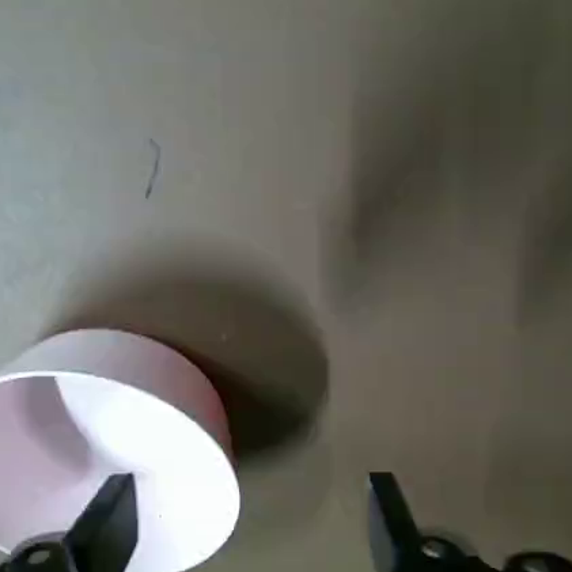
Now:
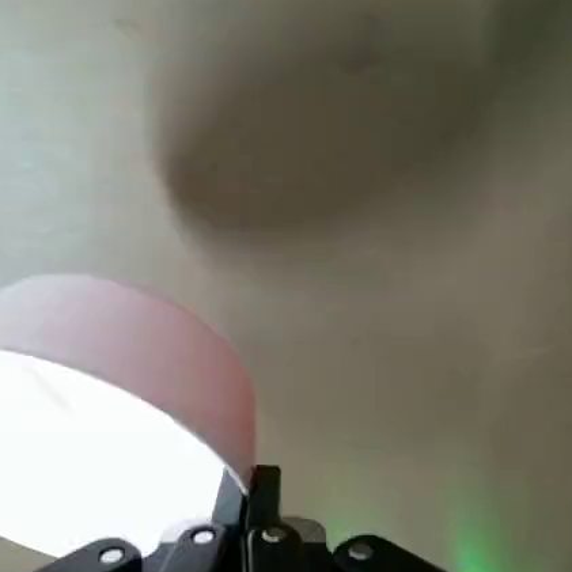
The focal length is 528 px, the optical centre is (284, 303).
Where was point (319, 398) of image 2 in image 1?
hidden
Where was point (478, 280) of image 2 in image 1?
[344, 406]
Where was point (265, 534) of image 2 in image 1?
on the gripper
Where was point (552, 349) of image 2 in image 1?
[431, 481]
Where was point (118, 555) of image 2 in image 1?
on the gripper
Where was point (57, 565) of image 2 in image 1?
on the gripper
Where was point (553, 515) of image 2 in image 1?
out of view
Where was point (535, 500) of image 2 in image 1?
out of view
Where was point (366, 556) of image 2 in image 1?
on the gripper
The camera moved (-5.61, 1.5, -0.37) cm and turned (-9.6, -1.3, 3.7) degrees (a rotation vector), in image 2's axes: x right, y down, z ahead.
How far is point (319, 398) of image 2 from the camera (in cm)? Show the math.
Same point in image 1: hidden, so can't triangulate
Depth by eye: about 30.1 cm
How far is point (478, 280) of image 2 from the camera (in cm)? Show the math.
Same point in image 1: (344, 406)
Lens distortion: small
Corrected for the turn = (344, 406) rotated by (9.6, 1.3, -3.7) degrees = (359, 312)
Shift in x = 359 - 478 = -119 px
Pixels from centre = 359 - 284 = 75 px
Depth = (focal length * move right - pixels from centre * move ahead) / shift = (528 * (-5.61) - 75 * (-0.37)) / (-119) = (-2962.08 - (-27.75)) / (-119) = -2934.33 / (-119) = 24.7 cm
